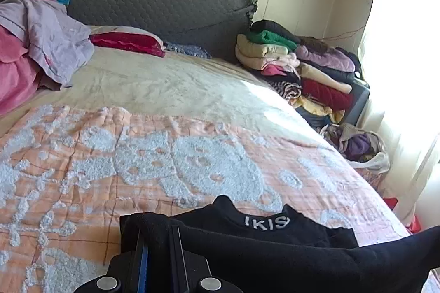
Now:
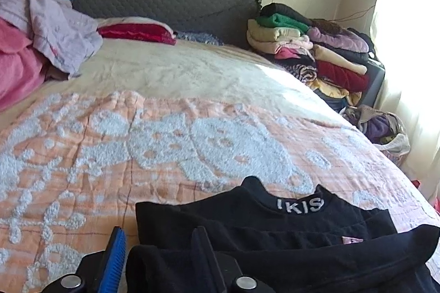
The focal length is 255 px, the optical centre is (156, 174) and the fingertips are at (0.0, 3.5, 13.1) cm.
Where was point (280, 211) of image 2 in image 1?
[247, 227]
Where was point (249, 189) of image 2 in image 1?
[219, 207]
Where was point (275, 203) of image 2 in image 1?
[243, 219]
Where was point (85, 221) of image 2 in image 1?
[76, 229]
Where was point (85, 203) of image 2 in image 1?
[75, 214]
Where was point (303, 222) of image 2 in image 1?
[267, 237]
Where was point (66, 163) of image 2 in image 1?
[59, 175]
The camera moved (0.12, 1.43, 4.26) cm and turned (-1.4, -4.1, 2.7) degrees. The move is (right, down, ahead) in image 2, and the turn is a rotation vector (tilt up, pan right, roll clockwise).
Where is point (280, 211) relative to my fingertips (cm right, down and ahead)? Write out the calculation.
Same point in image 1: (247, 227)
Lens distortion: too large to triangulate
Depth: about 28.1 cm
Right of the camera: about 15.0 cm
Down from the camera: about 4.6 cm
Offset = (right, down, depth) - fingertips = (15.0, 4.6, 28.1) - (0.0, 3.5, 13.1) = (15.0, 1.1, 15.0) cm
Between the fingers? no
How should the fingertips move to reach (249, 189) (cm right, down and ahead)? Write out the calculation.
Same point in image 1: (219, 207)
Lens distortion: small
With the camera's turn undone = (219, 207) rotated by (1.4, 4.1, -2.7) degrees = (240, 198)
Parallax in x = 240 - 249 = -9 px, too small to triangulate
Depth: about 28.9 cm
Right of the camera: about 11.0 cm
Down from the camera: about 1.9 cm
Offset = (right, down, depth) - fingertips = (11.0, 1.9, 28.9) - (0.0, 3.5, 13.1) = (11.0, -1.6, 15.8) cm
Between the fingers? no
